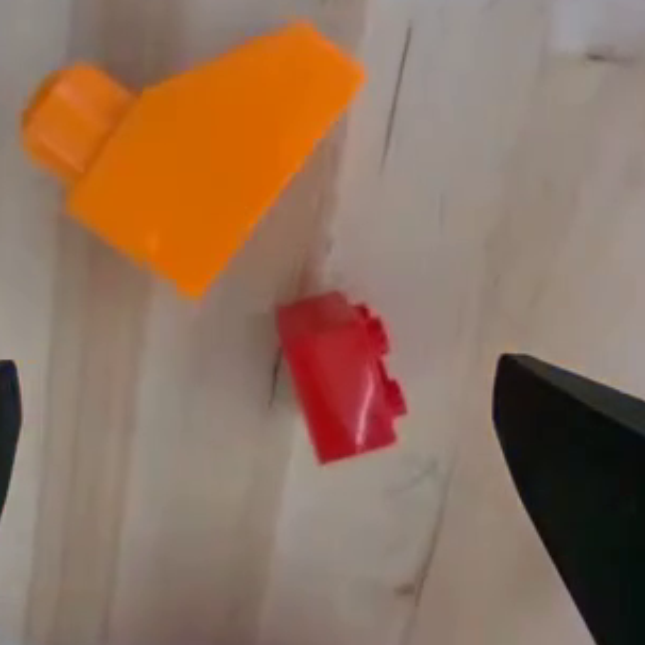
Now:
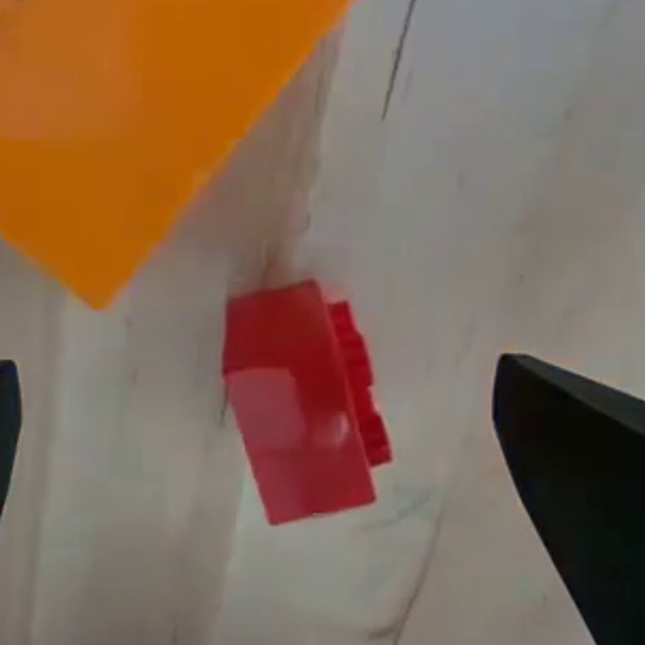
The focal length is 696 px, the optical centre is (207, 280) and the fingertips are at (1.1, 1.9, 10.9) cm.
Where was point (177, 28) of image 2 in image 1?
[249, 107]
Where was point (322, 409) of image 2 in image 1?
[355, 373]
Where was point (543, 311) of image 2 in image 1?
[512, 311]
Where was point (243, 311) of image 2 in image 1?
[288, 312]
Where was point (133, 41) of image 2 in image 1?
[218, 117]
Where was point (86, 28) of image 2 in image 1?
[188, 111]
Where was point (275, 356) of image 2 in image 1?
[315, 342]
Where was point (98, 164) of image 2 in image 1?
[195, 198]
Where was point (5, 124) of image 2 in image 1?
[129, 176]
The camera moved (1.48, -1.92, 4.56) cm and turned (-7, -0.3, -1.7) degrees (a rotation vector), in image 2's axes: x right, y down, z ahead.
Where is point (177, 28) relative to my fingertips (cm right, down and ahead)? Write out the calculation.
In image 1: (249, 107)
Lens distortion: small
Corrected for the turn = (249, 107) rotated by (7, 0.3, 1.7) degrees = (261, 15)
Shift in x = 261 - 177 = 84 px
Pixels from centre = 261 - 207 = 54 px
Depth = (focal length * move right - pixels from centre * move ahead) / shift = (696 * 1.48 - 54 * 4.56) / 84 = (1030.08 - 246.24) / 84 = 783.84 / 84 = 9.3 cm
Right of the camera = (x - centre x) * depth / focal length = (177 - 207) * 9.3 / 696 = -0.4 cm
Down from the camera = (y - centre y) * depth / focal length = (28 - 280) * 9.3 / 696 = -3.4 cm
From the fingertips = (right, down, depth) - fingertips = (-0.4, -3.4, 9.3) - (1.1, 1.9, 10.9) = (-1.5, -5.3, -1.6) cm
If I closed now, would that point be between the fingertips? no
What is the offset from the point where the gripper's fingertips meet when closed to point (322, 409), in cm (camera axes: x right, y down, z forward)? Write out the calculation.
In image 1: (355, 373)
Lens distortion: small
Corrected for the turn = (355, 373) rotated by (7, 0.3, 1.7) degrees = (356, 292)
Shift in y = 292 - 409 = -117 px
Pixels from centre = 292 - 280 = 12 px
Depth = (focal length * move down - pixels from centre * move ahead) / shift = (696 * (-1.92) - 12 * 4.56) / (-117) = (-1336.32 - 54.72) / (-117) = -1391.04 / (-117) = 11.9 cm
Right of the camera = (x - centre x) * depth / focal length = (322 - 207) * 11.9 / 696 = 2.0 cm
Down from the camera = (y - centre y) * depth / focal length = (409 - 280) * 11.9 / 696 = 2.2 cm
From the fingertips = (right, down, depth) - fingertips = (2.0, 2.2, 11.9) - (1.1, 1.9, 10.9) = (0.9, 0.3, 1.0) cm
If I closed now, would that point be between the fingertips? maybe
